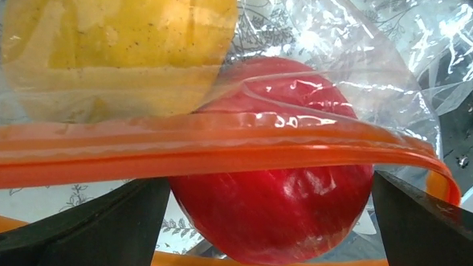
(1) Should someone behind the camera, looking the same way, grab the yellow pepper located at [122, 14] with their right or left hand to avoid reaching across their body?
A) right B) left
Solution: B) left
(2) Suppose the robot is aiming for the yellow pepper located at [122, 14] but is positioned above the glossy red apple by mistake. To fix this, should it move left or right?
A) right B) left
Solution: B) left
